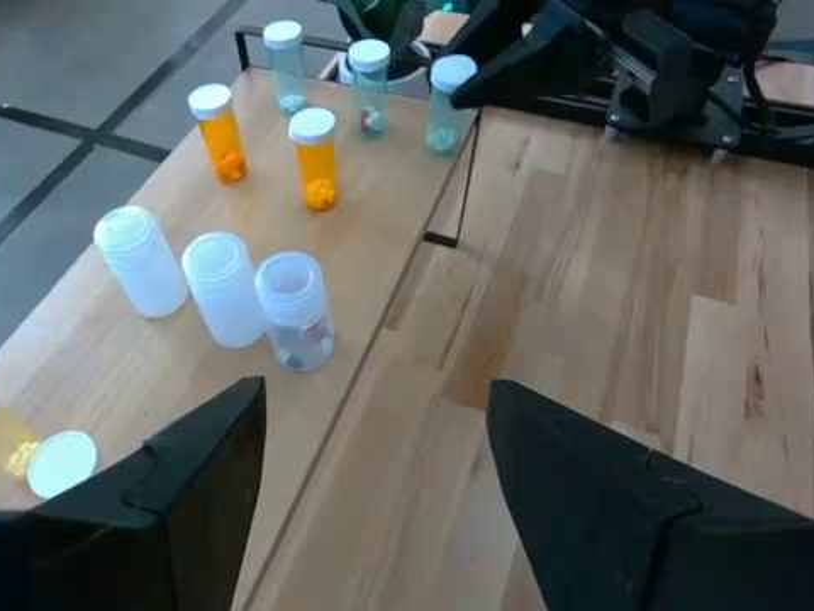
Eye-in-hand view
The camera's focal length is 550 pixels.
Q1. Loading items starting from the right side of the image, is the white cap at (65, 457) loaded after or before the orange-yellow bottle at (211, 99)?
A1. After.

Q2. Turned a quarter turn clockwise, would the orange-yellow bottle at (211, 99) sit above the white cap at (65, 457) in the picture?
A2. No.

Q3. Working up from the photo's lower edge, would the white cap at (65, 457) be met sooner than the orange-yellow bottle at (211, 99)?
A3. Yes.

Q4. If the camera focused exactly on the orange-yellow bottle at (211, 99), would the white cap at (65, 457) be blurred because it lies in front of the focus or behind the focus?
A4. In front of the focus.

